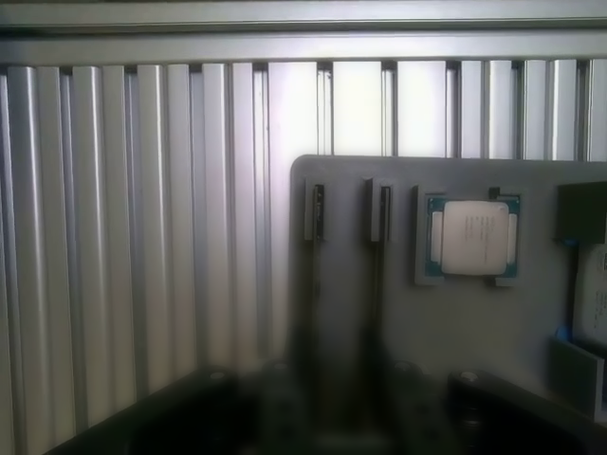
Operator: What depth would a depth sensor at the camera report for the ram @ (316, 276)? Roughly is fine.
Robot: Roughly 0.22 meters.
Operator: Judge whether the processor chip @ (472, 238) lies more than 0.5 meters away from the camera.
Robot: Nope.
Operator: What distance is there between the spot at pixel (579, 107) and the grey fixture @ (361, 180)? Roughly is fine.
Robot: Roughly 0.15 meters.
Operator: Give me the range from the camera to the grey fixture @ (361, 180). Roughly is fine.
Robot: Roughly 0.23 meters.
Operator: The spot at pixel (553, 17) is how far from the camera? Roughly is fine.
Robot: Roughly 0.23 meters.
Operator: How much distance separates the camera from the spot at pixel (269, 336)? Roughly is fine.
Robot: Roughly 0.24 meters.
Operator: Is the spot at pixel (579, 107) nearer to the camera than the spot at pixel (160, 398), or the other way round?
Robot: The spot at pixel (160, 398).
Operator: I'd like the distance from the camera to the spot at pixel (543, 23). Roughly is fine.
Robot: Roughly 0.23 meters.
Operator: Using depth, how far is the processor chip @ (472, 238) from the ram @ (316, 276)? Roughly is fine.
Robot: Roughly 0.09 meters.
